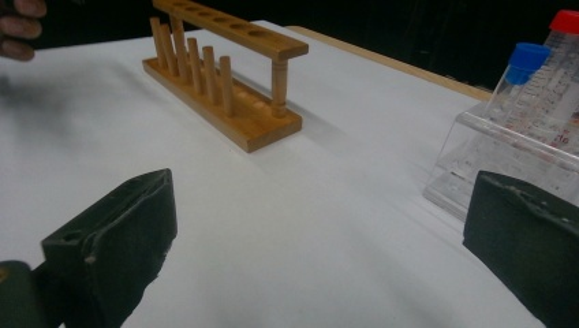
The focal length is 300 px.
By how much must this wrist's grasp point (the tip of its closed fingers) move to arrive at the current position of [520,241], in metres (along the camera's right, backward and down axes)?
(0.047, 0.041, 0.012)

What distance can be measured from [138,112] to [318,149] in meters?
0.20

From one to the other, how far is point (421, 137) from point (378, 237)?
150mm

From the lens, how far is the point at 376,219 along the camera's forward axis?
214mm

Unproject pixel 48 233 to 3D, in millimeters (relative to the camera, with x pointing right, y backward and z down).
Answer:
(-154, -188, 44)

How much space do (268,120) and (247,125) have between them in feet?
0.07

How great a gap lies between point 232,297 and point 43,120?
0.903 ft

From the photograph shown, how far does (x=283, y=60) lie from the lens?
0.834ft

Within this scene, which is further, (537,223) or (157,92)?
(157,92)

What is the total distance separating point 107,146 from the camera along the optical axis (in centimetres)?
26.5

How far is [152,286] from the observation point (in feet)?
0.54

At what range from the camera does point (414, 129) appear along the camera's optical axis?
0.32m

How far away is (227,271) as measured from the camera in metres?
0.17

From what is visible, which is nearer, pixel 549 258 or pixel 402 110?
pixel 549 258

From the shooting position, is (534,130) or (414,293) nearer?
(414,293)

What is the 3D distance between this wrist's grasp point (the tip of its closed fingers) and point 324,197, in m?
0.12

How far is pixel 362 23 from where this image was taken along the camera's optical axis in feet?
4.86

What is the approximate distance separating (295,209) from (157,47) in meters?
0.27

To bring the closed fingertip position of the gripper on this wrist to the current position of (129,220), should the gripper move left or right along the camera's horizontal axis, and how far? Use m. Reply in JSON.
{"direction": "left", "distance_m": 0.044}

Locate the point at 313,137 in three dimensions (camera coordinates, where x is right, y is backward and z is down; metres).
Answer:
(0.024, -0.295, -0.026)

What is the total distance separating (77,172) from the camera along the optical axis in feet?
0.77

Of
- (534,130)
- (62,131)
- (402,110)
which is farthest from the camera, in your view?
(402,110)

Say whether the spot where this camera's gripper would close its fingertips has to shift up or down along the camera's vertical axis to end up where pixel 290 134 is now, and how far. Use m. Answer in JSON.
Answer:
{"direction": "up", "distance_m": 0.035}

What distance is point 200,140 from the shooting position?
0.28 meters

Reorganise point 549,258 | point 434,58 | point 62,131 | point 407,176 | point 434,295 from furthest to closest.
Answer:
1. point 434,58
2. point 62,131
3. point 407,176
4. point 434,295
5. point 549,258

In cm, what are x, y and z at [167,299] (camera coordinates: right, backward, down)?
(-6.6, -15.9, 7.4)

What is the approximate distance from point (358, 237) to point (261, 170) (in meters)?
0.10
